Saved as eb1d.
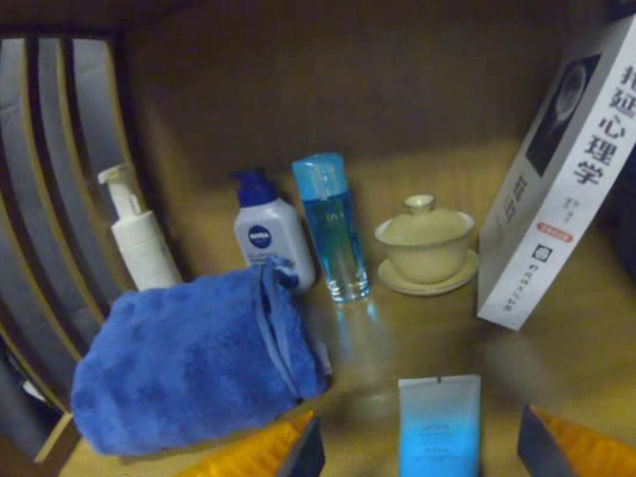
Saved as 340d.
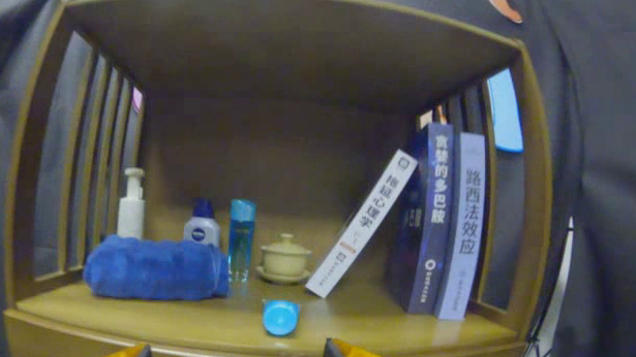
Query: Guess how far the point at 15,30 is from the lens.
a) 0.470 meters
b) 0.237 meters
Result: a
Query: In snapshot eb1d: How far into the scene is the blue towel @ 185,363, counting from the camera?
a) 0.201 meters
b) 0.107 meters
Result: a
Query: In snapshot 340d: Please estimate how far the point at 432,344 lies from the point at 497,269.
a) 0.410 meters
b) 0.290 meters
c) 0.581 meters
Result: c
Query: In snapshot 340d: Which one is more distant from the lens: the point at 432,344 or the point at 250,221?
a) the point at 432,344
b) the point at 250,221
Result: b
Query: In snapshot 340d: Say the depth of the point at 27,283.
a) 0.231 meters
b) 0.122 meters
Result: a
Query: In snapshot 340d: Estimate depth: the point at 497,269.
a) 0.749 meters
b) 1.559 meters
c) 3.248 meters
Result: a
